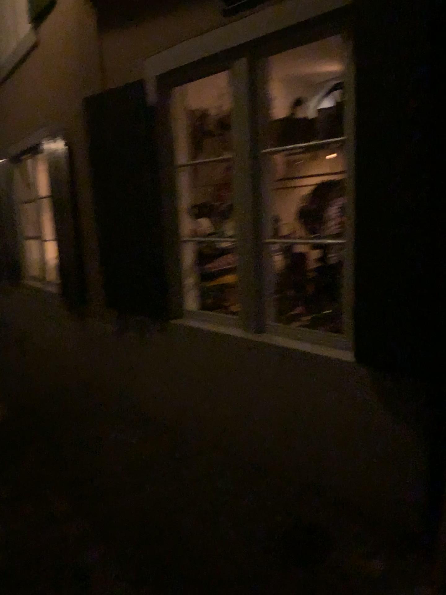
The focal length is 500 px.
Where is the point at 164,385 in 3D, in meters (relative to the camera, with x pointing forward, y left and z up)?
(3.47, 0.40, -0.66)

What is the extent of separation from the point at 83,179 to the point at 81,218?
1.23ft

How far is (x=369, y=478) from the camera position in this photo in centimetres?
235

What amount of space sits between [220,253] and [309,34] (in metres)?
1.49

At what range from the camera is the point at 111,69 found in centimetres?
339

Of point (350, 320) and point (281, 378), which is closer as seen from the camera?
point (350, 320)

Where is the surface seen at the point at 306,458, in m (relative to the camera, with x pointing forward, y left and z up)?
(2.63, -0.45, -0.88)

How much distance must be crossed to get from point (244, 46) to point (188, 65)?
1.46 feet

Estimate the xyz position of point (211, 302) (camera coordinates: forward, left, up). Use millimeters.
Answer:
(3473, 75, -78)

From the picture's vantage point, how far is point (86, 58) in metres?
3.70

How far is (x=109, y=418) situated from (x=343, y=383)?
202 cm

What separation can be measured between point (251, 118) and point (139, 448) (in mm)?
2129

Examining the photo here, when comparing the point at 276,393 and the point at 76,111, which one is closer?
the point at 276,393

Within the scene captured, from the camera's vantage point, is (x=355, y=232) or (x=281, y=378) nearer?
(x=355, y=232)

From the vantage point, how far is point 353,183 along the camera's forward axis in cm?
215

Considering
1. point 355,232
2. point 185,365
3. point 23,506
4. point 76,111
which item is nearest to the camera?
point 355,232

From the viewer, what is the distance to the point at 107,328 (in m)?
4.08

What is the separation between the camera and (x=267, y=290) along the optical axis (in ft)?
9.06

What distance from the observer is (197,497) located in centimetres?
263

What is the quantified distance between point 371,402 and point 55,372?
348 cm

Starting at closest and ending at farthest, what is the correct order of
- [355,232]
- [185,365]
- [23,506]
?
[355,232], [23,506], [185,365]

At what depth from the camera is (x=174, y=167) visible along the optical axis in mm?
3150

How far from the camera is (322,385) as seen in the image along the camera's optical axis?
248 cm
